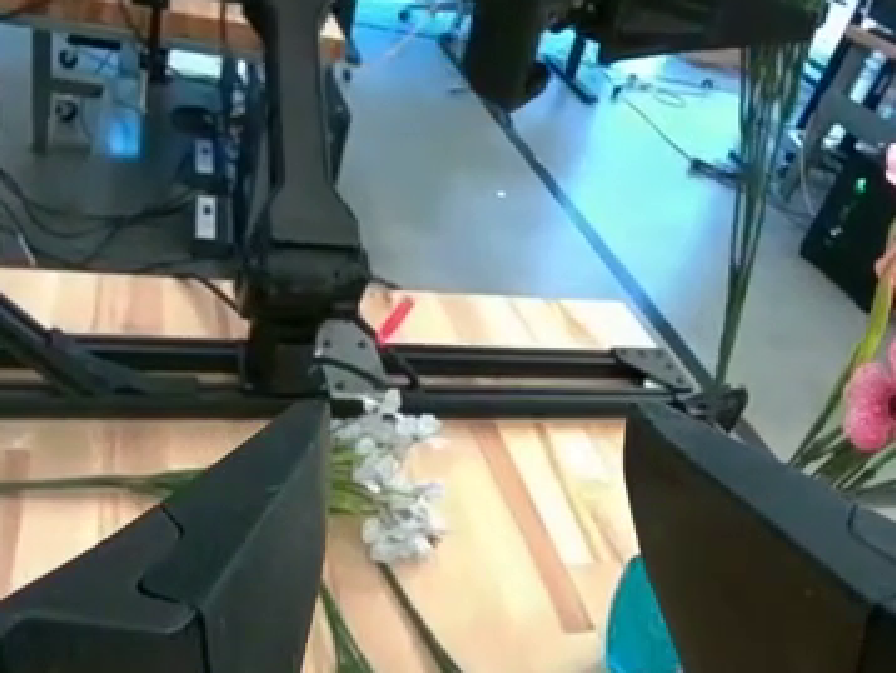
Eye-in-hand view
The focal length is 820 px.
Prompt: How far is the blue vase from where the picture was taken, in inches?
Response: About 18 inches

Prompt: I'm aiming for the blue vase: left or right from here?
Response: Right

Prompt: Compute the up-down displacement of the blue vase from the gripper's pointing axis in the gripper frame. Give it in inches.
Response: Down by 12 inches

